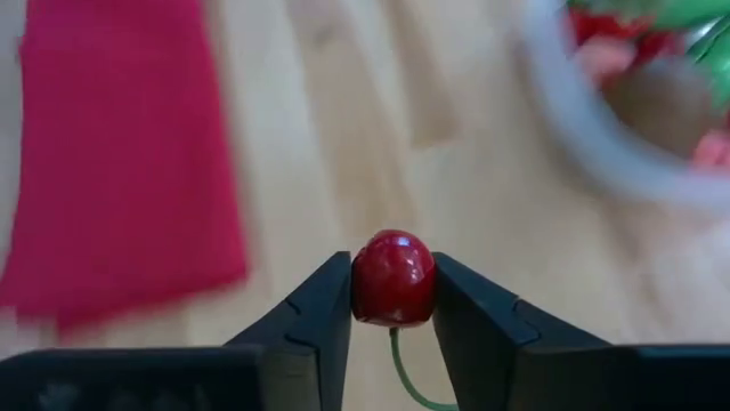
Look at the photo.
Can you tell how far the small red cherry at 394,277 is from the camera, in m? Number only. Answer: 0.089
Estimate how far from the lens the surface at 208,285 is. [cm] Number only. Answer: 18.5
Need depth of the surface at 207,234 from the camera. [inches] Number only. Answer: 7.5
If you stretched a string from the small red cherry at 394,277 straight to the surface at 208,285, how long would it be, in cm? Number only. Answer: 13.0
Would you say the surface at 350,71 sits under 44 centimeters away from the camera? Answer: yes
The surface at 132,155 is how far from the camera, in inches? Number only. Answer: 8.2
